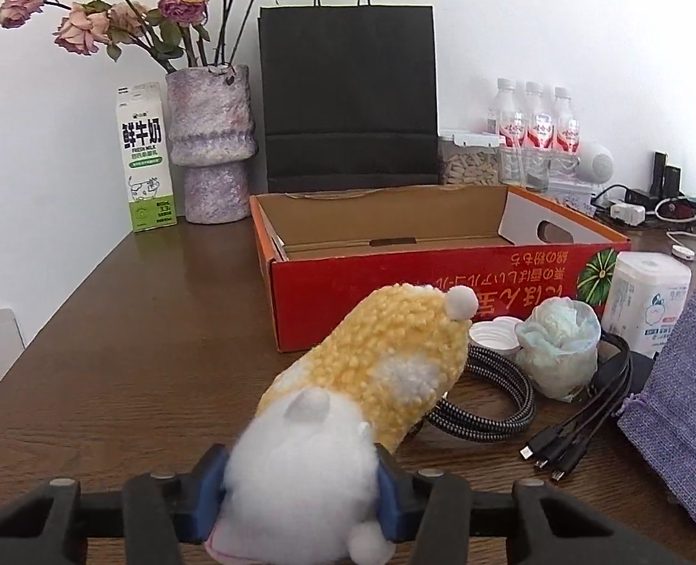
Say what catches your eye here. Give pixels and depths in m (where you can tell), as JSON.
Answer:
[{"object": "coiled braided cable", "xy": [487, 403]}, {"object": "red cardboard box", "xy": [363, 278]}, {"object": "milk carton", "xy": [145, 159], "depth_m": 0.634}, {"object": "crumpled wrapper", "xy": [558, 353], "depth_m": 0.248}]

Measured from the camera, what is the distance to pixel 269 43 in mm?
594

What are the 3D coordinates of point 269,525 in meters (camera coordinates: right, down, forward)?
(-0.019, 0.062, 0.105)

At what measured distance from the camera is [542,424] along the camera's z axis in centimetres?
25.0

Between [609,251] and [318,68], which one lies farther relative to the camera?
[318,68]

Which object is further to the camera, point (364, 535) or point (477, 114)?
point (477, 114)

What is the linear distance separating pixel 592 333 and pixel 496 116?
0.587 meters

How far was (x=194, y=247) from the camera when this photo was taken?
22.57 inches

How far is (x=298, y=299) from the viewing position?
0.312 metres

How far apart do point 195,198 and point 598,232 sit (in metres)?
0.545

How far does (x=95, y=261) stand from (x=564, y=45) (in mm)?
984

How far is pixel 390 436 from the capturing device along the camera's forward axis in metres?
0.154

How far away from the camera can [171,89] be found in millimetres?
596

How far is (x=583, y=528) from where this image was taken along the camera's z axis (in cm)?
7.5

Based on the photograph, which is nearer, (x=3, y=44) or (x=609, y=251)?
(x=609, y=251)

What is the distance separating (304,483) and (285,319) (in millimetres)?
212

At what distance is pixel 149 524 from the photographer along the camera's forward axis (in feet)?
0.226

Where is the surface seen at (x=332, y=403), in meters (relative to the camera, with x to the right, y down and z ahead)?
(-0.004, 0.036, 0.133)
